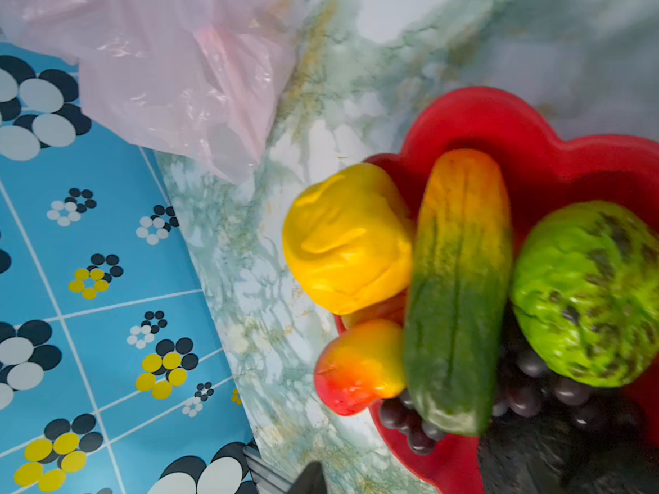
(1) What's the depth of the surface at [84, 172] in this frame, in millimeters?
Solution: Depth: 698 millimeters.
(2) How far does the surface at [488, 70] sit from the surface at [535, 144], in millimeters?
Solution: Best guess: 72 millimeters.
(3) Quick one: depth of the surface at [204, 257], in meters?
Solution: Roughly 0.610 meters from the viewpoint.
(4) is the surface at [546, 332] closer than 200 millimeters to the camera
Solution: yes
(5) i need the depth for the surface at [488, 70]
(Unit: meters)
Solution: Around 0.196 meters.
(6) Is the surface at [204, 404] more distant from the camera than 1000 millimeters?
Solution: no
